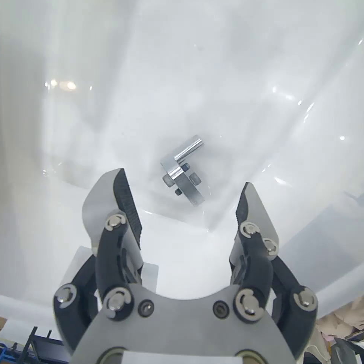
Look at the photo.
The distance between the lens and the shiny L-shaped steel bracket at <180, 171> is 13.6 centimeters.
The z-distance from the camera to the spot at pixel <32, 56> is 9.9 centimeters.
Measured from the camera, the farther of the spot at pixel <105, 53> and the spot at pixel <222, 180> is the spot at pixel <222, 180>.
